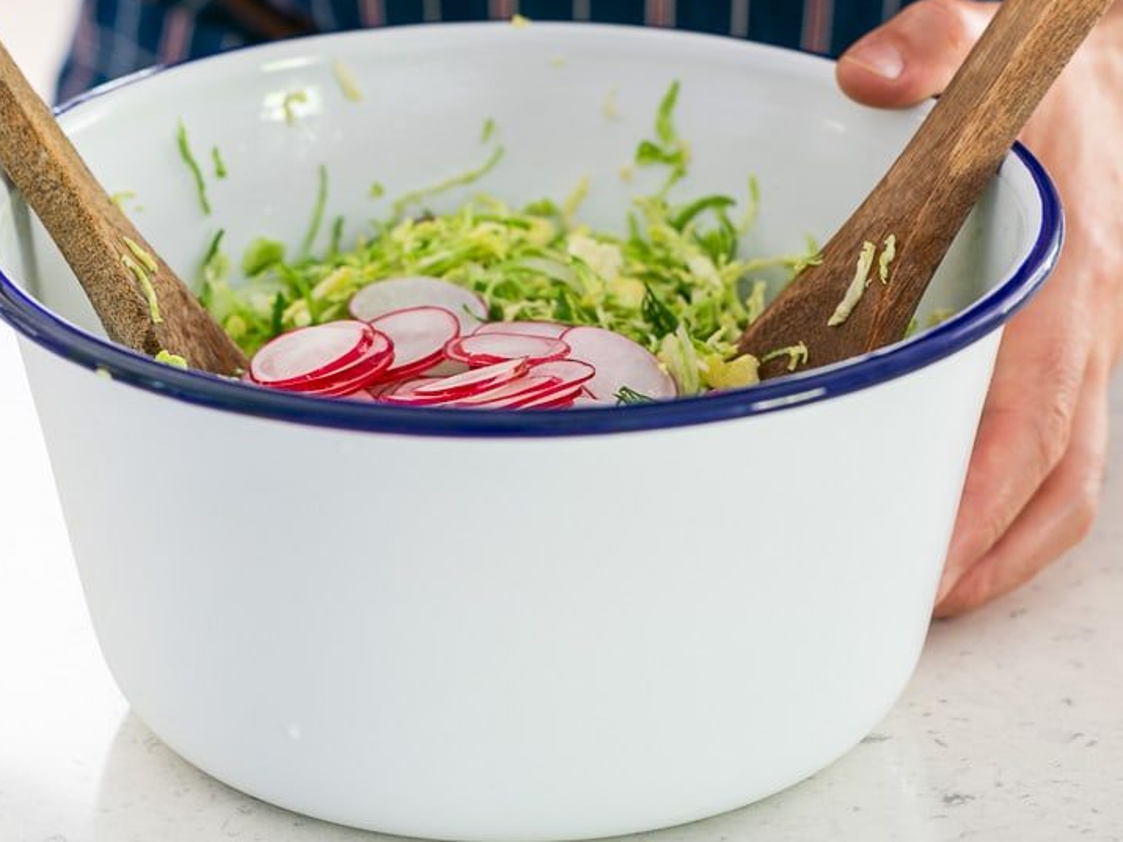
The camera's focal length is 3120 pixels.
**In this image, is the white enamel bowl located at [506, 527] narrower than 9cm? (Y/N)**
N.

